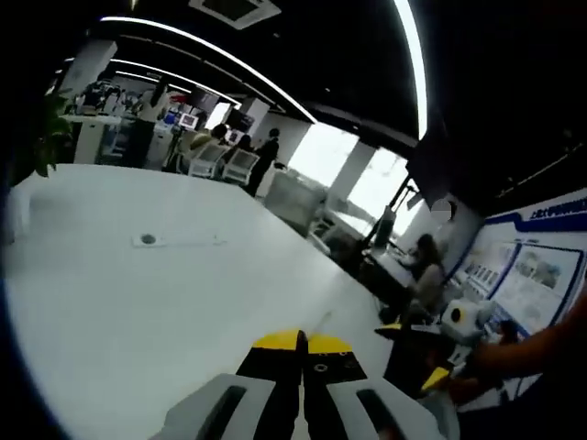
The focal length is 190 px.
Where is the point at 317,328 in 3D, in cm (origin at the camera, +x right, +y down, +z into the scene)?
(3.4, 21.2, 42.8)

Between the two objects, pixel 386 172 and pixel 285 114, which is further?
pixel 285 114

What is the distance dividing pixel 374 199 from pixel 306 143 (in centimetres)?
256.1

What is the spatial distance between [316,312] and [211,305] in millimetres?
271

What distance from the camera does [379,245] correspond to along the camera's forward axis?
100.2cm

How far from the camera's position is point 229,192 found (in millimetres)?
981

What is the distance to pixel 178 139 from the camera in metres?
2.422

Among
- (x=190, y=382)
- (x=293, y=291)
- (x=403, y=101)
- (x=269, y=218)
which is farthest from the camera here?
(x=403, y=101)

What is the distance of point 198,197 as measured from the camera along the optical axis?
0.717m

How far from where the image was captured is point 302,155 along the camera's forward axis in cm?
526.5

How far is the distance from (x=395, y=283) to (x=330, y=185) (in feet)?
14.703

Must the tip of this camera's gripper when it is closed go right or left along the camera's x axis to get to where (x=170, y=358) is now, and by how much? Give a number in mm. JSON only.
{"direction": "left", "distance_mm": 190}

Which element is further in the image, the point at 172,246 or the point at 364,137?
the point at 364,137

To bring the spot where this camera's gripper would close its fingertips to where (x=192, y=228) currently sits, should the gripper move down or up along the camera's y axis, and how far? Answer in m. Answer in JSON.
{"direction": "up", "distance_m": 0.083}

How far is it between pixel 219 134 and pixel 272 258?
89.70 inches

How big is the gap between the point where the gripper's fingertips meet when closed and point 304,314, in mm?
356

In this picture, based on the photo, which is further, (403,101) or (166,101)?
(403,101)

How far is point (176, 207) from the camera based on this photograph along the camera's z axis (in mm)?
554

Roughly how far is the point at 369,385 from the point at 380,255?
3.293 feet

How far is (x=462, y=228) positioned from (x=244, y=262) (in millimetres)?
4680

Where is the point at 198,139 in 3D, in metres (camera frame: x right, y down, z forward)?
(-1.374, -1.308, 2.028)

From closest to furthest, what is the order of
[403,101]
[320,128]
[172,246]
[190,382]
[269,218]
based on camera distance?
1. [190,382]
2. [172,246]
3. [269,218]
4. [403,101]
5. [320,128]

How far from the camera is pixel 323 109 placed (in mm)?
3975

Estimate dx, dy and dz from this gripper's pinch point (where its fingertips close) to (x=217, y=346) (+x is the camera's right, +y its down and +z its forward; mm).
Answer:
(-137, 125, 136)

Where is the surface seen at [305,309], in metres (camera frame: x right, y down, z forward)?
(0.006, 0.178, 0.474)

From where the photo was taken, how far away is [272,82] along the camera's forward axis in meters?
3.090

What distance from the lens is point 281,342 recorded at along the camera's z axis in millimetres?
91
